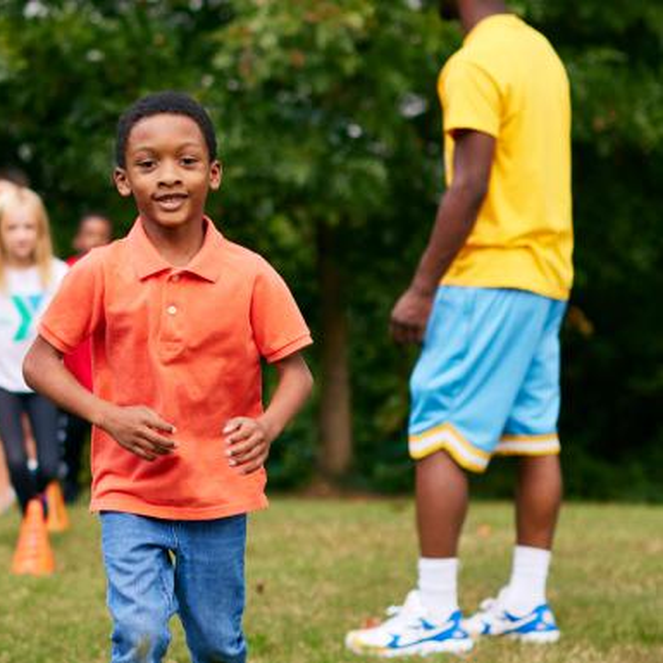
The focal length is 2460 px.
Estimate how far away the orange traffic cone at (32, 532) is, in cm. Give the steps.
Edge pixels: (34, 498), (34, 576)
Actual size ≈ 33.5 cm
Apparent size = 576 - 498 = 78 px
Distance from the camera = focal length · actual size / apparent size = 2460 · 33.5 / 78 = 1056.5 cm
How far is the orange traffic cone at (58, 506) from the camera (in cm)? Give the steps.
Edge pixels: (54, 480), (59, 532)
Actual size ≈ 27.9 cm
Apparent size = √((59 - 54)² + (532 - 480)²) = 52 px
Distance from the camera = focal length · actual size / apparent size = 2460 · 27.9 / 52 = 1319.9 cm
